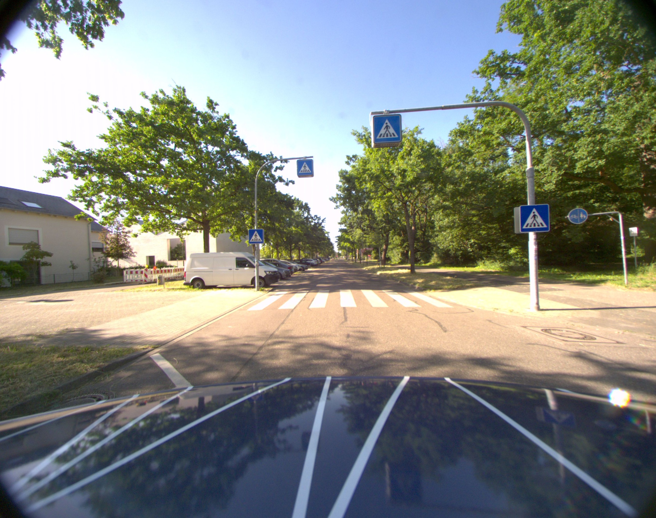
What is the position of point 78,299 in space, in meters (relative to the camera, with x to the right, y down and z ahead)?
(-12.18, 1.83, 11.20)

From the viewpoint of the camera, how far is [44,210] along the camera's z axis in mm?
22666

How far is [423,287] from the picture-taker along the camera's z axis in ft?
37.9

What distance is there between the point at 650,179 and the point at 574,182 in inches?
122

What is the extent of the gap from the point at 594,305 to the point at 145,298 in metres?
17.3

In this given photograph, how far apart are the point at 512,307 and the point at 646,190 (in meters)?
15.7

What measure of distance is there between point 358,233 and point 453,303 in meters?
43.2

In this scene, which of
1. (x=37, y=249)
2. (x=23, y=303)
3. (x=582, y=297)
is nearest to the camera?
(x=582, y=297)

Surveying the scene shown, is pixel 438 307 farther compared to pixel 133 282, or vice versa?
pixel 133 282

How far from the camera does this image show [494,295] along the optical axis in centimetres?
923

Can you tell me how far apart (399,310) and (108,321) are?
8.91 m

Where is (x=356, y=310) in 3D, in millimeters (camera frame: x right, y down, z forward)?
(858, 1540, 7296)

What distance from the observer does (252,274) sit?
12.5 metres

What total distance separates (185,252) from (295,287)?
42.4m

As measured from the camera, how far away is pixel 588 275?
42.3 ft

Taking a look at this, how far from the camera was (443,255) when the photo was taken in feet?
87.2

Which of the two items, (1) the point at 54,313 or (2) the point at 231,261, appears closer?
(1) the point at 54,313

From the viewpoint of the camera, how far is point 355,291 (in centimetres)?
1134

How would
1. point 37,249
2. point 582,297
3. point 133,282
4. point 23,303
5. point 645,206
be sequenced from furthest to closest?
1. point 37,249
2. point 133,282
3. point 645,206
4. point 23,303
5. point 582,297

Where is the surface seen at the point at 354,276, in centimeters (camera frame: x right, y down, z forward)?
(228, 133, 2094)

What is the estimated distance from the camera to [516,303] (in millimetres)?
7814

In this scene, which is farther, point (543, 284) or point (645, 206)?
point (645, 206)

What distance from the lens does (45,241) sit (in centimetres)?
2235
